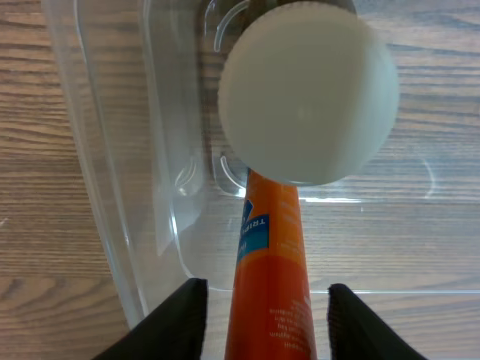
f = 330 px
the container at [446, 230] side relative to gripper (left/right):
right
fingertip plane to the container:
0.101 meters
